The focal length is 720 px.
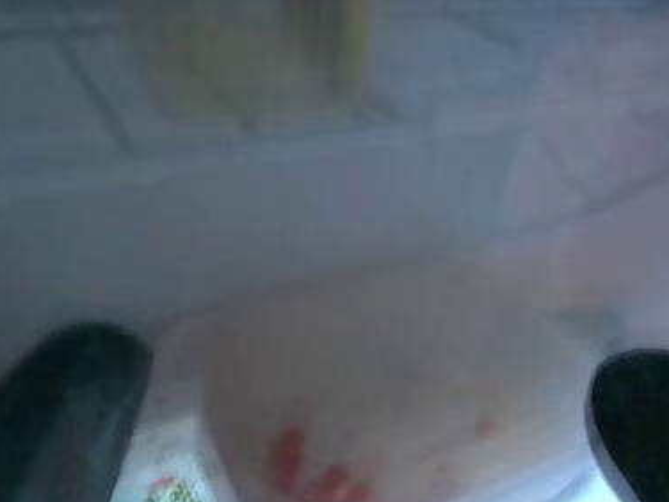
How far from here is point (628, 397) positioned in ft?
0.303

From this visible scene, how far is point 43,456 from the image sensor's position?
6.5cm

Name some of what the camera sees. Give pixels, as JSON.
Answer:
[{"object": "clear tub", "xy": [392, 433]}]

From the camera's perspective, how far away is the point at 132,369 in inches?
3.61

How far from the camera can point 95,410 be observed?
78 millimetres

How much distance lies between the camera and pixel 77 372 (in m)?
0.078

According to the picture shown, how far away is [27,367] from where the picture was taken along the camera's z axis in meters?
0.078

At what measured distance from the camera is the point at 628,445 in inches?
3.64
